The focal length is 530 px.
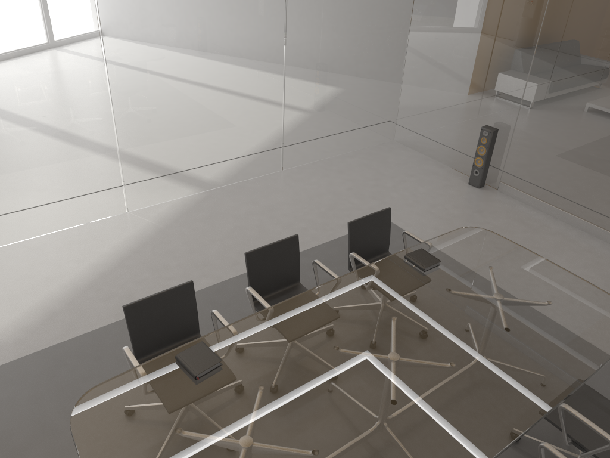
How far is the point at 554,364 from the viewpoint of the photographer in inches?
109

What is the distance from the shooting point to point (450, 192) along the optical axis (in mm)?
5997

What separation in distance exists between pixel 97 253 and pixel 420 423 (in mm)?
3342

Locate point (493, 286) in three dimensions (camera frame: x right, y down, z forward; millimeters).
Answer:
(1187, 362, 3325)

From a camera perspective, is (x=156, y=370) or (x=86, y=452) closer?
(x=86, y=452)

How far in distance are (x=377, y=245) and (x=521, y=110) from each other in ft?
8.91

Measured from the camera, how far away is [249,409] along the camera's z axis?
2.43 m

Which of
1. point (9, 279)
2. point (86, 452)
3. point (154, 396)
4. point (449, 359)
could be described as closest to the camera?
point (86, 452)

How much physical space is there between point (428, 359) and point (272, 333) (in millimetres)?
836

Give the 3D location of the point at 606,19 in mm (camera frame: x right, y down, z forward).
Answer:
(2673, -1850, 4681)

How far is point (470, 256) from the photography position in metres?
3.60

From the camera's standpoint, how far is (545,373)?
107 inches

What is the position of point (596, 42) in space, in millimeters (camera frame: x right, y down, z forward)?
(2645, -1692, 4802)

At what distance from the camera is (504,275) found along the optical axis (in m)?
3.43

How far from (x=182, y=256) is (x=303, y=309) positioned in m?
1.99

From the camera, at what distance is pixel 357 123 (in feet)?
22.0

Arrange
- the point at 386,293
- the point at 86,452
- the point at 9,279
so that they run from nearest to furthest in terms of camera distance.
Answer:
the point at 86,452
the point at 386,293
the point at 9,279

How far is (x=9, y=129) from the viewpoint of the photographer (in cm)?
431

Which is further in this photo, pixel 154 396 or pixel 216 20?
pixel 216 20

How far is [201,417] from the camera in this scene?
2.39 metres

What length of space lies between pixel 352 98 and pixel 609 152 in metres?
2.86

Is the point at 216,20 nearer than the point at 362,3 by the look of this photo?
Yes

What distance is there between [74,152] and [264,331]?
9.43 ft
